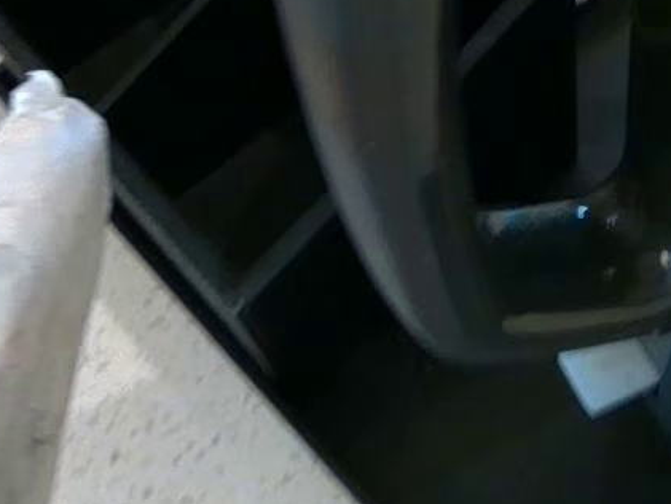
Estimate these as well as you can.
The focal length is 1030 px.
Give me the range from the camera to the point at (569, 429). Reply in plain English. Along the camera's viewing axis, the point at (569, 429) is 27.5 centimetres out.
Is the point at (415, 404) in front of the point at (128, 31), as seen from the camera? yep
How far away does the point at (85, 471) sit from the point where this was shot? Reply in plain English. The point at (85, 471) sits 30.6 centimetres from the camera.
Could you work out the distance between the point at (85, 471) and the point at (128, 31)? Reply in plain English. Measured in 3D, the distance from the point at (85, 471) to the point at (128, 31) is 16.9 centimetres.
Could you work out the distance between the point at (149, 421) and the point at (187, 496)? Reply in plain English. The 3D distance between the point at (149, 421) and the point at (187, 496) comes to 2.7 centimetres.
